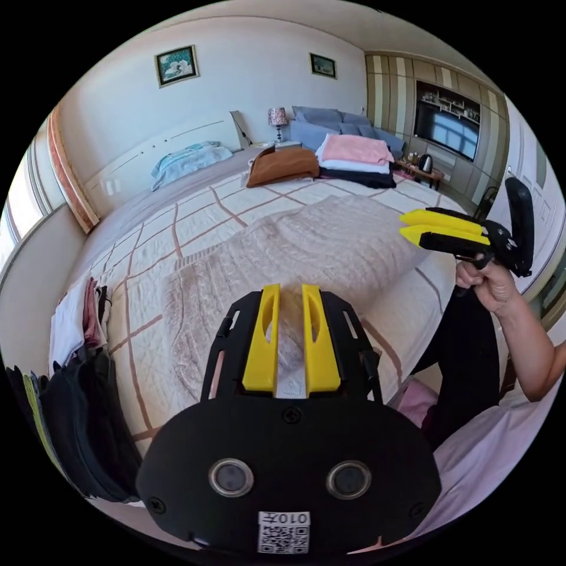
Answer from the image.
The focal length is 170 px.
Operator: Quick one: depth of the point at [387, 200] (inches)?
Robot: ~19.8 inches
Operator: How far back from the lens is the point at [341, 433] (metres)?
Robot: ~0.040 metres
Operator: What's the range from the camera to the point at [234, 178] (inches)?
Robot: ~30.2 inches
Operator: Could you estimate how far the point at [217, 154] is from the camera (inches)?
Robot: ~49.3 inches
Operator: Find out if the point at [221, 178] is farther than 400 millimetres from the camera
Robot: yep
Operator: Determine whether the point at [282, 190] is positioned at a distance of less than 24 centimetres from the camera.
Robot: nope
